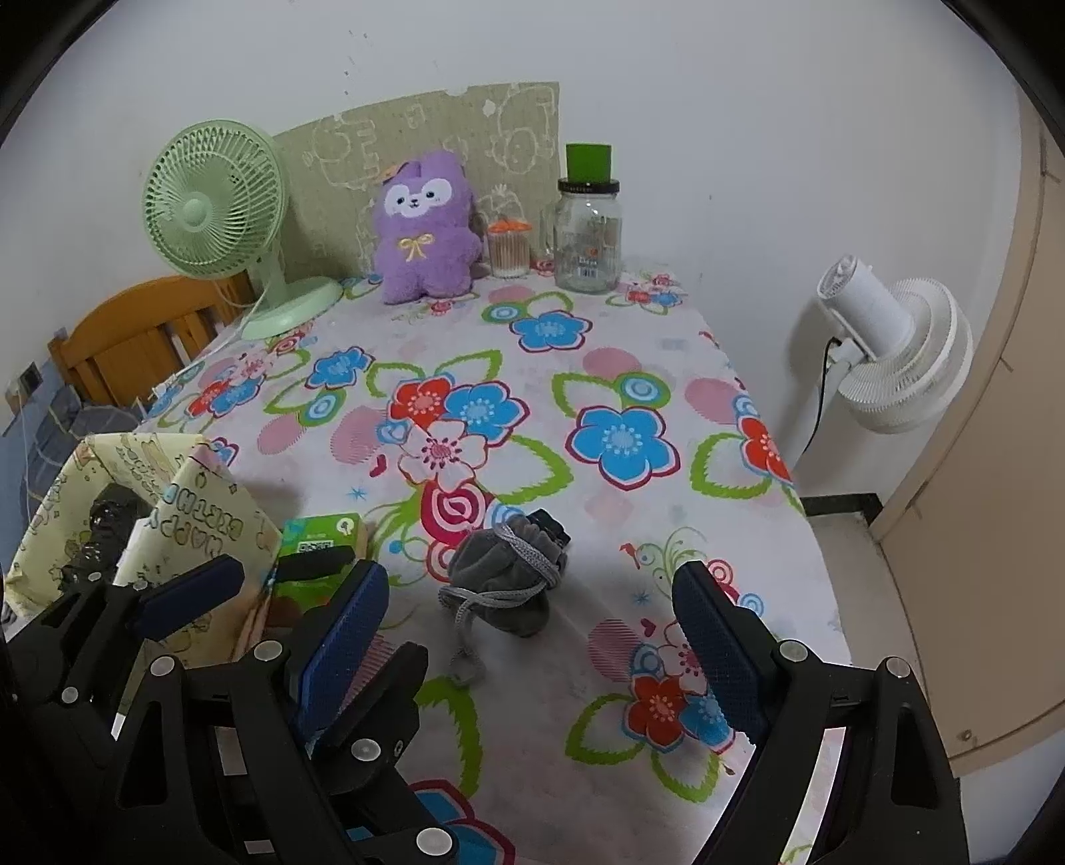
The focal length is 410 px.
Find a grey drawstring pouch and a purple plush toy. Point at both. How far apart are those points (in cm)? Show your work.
Grey drawstring pouch: pixel (505, 571), depth: about 18.7 cm
Purple plush toy: pixel (426, 233), depth: about 43.4 cm
Difference in the image plane: about 34.4 cm
Depth difference = 43.4 - 18.7 = 24.7 cm
Straight-line distance = sqrt(difference in the image plane^2 + depth difference^2) = sqrt(34.4^2 + 24.7^2) = 42.3 cm
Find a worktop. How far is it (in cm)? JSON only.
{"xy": [599, 372], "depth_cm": 34.8}
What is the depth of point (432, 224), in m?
0.433
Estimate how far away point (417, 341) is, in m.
0.405
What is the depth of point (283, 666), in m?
0.065
